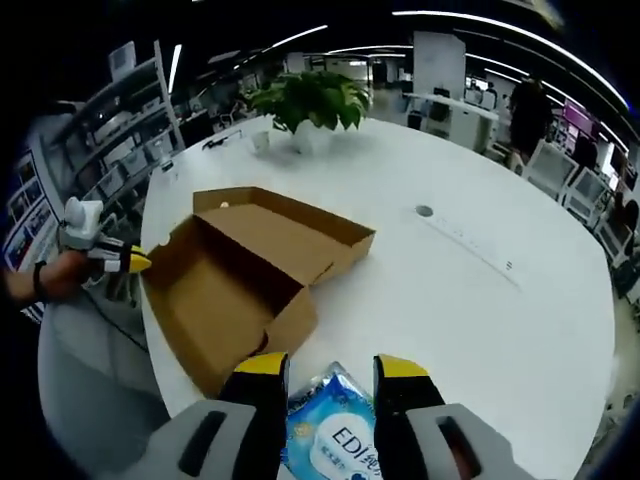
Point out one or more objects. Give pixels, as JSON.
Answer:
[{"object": "wipes pack", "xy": [335, 440]}]

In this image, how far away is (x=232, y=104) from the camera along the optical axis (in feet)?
13.460

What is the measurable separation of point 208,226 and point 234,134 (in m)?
1.115

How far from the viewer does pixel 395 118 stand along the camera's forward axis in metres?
3.512

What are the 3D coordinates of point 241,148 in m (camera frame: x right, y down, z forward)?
(-0.406, -0.498, 0.823)

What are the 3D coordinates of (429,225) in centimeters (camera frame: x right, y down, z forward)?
(19.5, -6.1, 38.0)

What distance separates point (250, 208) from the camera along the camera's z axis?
411 mm

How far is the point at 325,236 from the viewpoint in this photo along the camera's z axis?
359mm

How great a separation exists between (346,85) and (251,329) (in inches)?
25.77

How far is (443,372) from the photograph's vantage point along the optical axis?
0.684 ft

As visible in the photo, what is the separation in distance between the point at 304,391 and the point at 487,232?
44.4 cm

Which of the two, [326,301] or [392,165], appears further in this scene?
[392,165]

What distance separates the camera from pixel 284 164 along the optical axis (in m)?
0.614

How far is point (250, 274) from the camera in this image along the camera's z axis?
32.6 cm

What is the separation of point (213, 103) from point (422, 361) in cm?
651.4

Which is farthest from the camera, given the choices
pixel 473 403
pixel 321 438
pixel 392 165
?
pixel 392 165

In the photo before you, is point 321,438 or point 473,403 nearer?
point 321,438

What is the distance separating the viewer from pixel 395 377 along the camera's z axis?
0.081m
